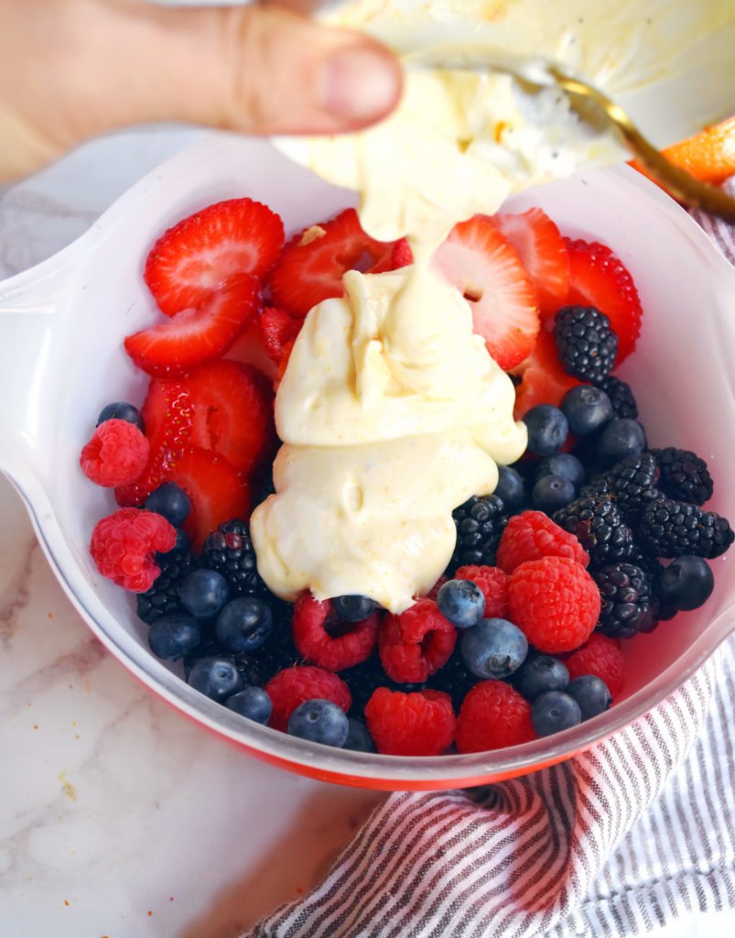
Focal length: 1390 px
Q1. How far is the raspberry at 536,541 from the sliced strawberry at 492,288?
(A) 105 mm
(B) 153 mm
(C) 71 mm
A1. C

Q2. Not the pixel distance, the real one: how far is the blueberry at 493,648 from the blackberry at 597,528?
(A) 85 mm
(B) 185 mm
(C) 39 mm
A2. C

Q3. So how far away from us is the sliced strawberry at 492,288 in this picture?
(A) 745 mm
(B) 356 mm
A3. B

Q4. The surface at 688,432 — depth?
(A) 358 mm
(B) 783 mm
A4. A

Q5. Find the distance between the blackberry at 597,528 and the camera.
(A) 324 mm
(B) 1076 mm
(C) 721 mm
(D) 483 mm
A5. A

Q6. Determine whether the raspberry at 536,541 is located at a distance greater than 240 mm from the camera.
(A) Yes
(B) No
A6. A

